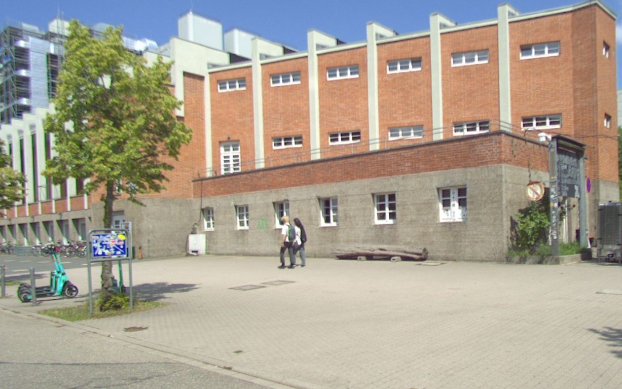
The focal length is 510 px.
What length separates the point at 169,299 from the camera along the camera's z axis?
11825 mm

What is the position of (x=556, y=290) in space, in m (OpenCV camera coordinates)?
(4.94, 1.86, 9.70)

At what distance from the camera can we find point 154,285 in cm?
1510

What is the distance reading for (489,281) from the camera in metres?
11.7

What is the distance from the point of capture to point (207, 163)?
96.0 ft

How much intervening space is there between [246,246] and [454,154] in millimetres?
11918

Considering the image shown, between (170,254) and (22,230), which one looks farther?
(22,230)

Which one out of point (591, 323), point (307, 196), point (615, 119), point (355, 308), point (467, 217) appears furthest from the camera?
point (615, 119)

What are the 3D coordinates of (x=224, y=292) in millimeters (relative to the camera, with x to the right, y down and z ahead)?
(-2097, 2326, 12445)

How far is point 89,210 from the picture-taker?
30.6 m

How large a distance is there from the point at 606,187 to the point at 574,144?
28.1 ft

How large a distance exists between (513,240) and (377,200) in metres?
5.73

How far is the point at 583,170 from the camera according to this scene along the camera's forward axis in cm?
1693

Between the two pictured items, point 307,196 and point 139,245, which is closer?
point 307,196

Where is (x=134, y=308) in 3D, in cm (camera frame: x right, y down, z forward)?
(-353, 222, 1037)

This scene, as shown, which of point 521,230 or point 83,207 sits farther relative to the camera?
point 83,207

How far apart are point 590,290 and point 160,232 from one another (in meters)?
22.1

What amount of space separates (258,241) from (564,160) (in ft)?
46.1

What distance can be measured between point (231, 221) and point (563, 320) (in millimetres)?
20542

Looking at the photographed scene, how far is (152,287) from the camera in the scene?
14.4 m

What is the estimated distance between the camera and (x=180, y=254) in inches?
1095

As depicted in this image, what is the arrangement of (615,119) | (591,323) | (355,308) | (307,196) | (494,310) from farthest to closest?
(615,119) → (307,196) → (355,308) → (494,310) → (591,323)

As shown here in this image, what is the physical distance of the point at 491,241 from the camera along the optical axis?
15.9 meters
